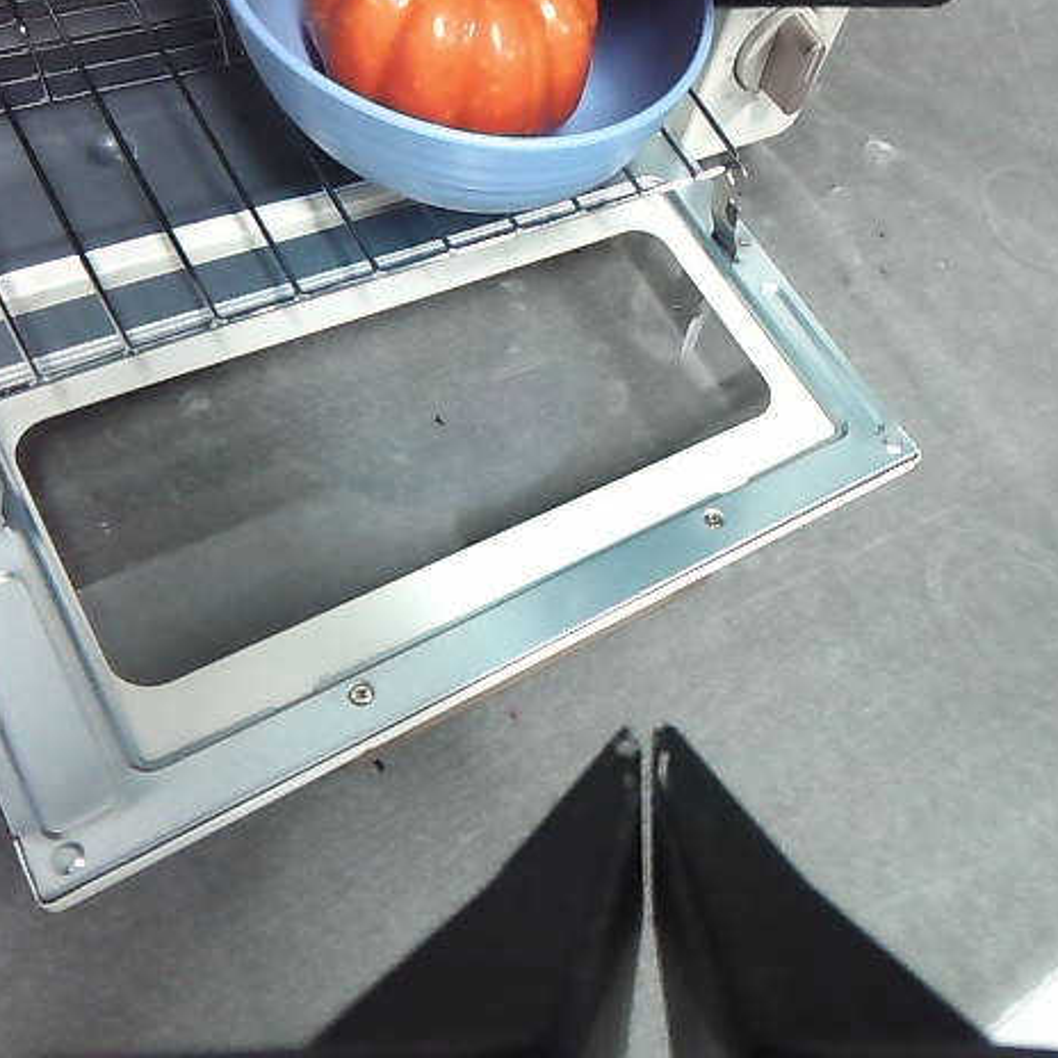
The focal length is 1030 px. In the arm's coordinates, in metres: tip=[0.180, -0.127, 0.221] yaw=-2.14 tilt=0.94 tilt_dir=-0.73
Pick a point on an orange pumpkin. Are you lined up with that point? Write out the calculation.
Orange pumpkin: pixel (454, 39)
Spot straight below the gripper: (502, 996)
Offset right in the picture ≈ -0.041 m
Offset up in the picture ≈ 0.210 m
Picture right, in the arm's axes = (cos(yaw), sin(yaw)) = (cos(-2.14), sin(-2.14)) = (-0.539, -0.842)
Picture up, in the arm's axes = (-sin(yaw), cos(yaw)) = (0.842, -0.539)
Move = offset right × picture right + offset up × picture up = -0.041 × (-0.539, -0.842) + 0.210 × (0.842, -0.539) = (0.199, -0.079) m
Goal = tip + move = (0.180, -0.127) + (0.199, -0.079) = (0.379, -0.206) m
Distance to move = √(0.199² + (-0.079)²) = 0.214 m
Lined up (within 0.02 m)? 0.214 ≥ 0.02, so no
